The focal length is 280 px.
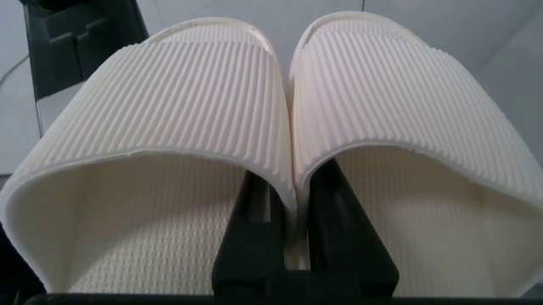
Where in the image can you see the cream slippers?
(195, 101)

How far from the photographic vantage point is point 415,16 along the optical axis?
0.480 metres
